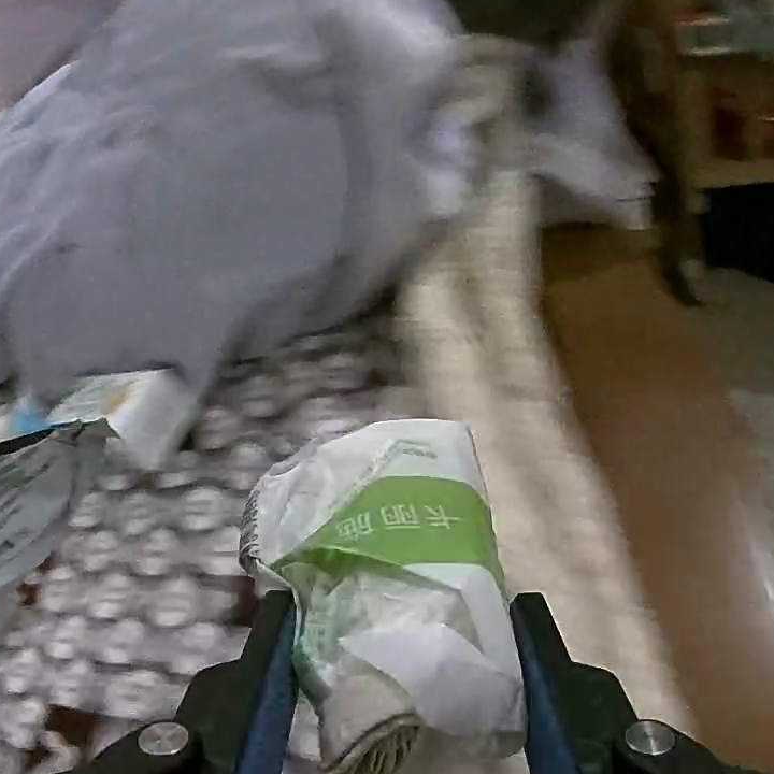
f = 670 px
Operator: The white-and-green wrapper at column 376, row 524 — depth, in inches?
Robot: 4.5 in.
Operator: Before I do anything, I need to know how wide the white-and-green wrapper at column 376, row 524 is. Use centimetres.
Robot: 3.5 cm.
